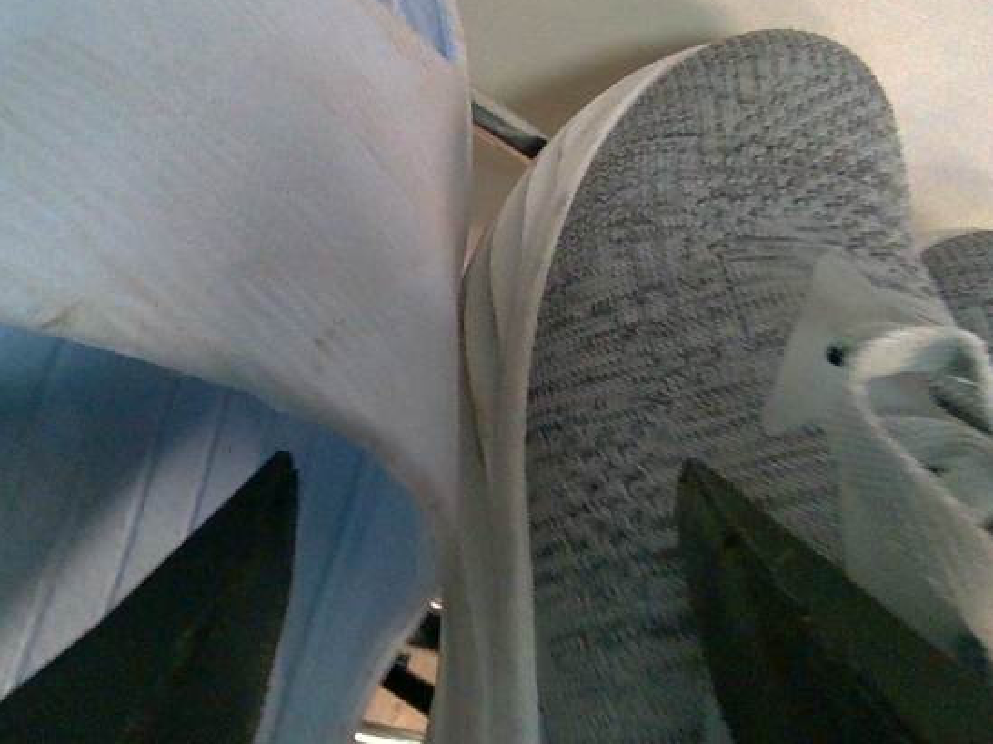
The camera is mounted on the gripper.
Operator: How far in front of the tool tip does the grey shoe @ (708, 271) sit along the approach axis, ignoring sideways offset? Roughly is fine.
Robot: 34 mm
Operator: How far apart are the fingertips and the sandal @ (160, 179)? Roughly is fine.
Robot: 58 mm
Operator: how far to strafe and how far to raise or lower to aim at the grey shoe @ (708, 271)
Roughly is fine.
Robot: 38 mm right; 15 mm up
